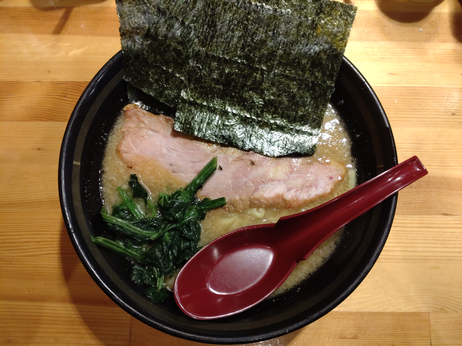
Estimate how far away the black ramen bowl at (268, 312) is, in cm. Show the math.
Opposite edges: (58, 192), (396, 194)
True span across the view ≈ 19.6 cm
Span in pixels = √((396 − 58)² + (194 − 192)²) = 338 px
Focal length ≈ 420 px
Depth = focal length × true span ÷ span in pixels = 420 × 19.6 ÷ 338 = 24.4 cm
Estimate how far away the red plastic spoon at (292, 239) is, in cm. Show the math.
Opposite edges: (175, 298), (426, 172)
True span across the view ≈ 16.5 cm
Span in pixels = √((426 − 175)² + (298 − 172)²) = 281 px
Depth = focal length × true span ÷ span in pixels = 420 × 16.5 ÷ 281 = 24.7 cm
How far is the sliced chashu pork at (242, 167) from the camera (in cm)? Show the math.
Opposite edges: (117, 152), (345, 165)
True span across the view ≈ 15.0 cm
Span in pixels = √((345 − 117)² + (165 − 152)²) = 228 px
Depth = focal length × true span ÷ span in pixels = 420 × 15.0 ÷ 228 = 27.6 cm
